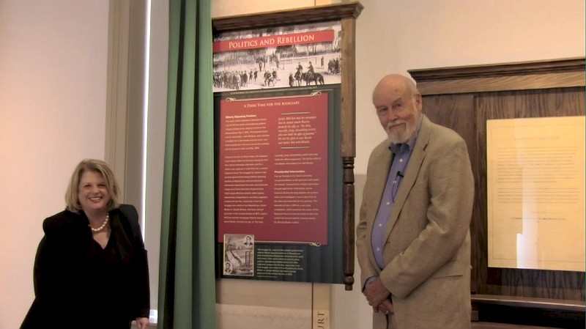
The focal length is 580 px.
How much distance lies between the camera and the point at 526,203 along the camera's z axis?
265cm

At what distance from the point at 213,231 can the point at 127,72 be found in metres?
1.24

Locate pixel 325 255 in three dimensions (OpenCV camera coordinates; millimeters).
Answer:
(160, 445, 2824)

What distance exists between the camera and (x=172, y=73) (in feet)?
10.3

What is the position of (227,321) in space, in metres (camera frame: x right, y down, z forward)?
(-0.34, 0.82, 3.03)

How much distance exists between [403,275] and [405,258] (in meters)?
0.06

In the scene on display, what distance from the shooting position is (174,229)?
3.13 meters

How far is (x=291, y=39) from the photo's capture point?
2939mm

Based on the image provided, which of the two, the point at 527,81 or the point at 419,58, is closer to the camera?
the point at 527,81

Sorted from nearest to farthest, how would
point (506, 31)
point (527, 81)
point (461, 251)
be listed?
point (461, 251) < point (527, 81) < point (506, 31)

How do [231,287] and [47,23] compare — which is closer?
[231,287]

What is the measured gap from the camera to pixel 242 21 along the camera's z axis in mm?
3039

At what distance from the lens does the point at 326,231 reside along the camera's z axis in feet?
9.27

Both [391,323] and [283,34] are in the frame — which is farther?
[283,34]

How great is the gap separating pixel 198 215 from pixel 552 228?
1.74 m

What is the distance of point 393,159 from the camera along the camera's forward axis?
2.37 metres

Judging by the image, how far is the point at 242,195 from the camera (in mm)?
3014

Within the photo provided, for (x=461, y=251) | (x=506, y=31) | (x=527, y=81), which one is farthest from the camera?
(x=506, y=31)

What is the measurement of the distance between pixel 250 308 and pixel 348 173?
886mm

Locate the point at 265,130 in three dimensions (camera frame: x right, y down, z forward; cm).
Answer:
(-14, -17, 297)

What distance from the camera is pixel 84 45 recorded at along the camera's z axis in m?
3.51

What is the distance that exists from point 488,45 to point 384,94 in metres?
1.35

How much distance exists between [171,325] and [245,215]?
2.40ft
